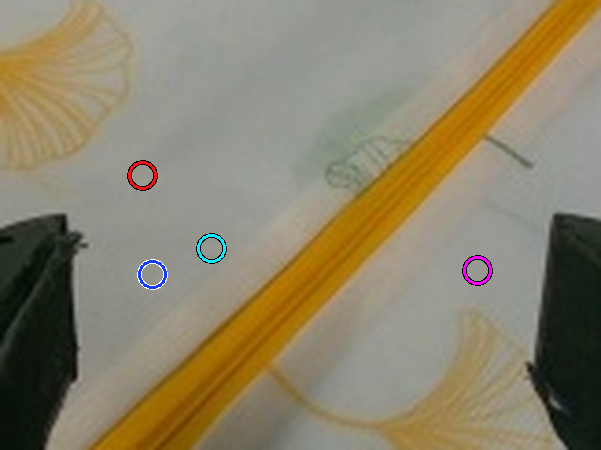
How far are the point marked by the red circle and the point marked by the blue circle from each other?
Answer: 26mm
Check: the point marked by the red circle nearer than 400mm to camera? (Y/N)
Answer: Y
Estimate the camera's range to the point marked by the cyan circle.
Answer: 176mm
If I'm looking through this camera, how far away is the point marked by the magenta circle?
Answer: 185mm
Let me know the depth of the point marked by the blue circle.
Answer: 170mm
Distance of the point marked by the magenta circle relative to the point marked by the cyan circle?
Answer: 60mm
